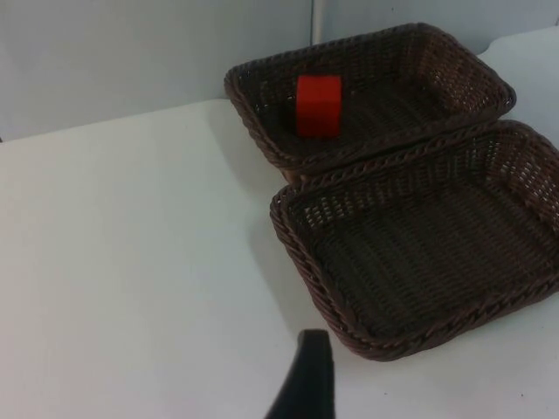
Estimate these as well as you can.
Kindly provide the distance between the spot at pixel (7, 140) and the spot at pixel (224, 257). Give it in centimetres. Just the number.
32.2
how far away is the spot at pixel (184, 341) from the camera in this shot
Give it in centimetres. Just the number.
47.3
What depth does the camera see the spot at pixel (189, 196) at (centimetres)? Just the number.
58.9
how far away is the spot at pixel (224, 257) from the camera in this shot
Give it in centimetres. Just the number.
53.4
